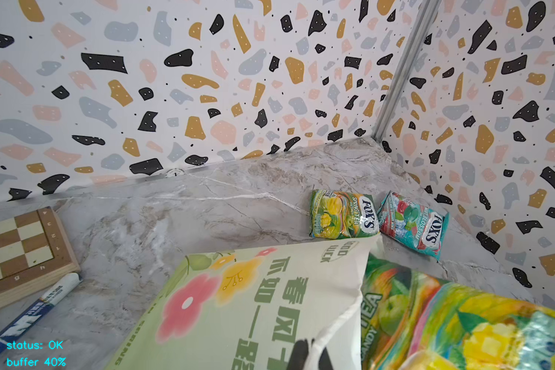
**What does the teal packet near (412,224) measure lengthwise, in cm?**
14

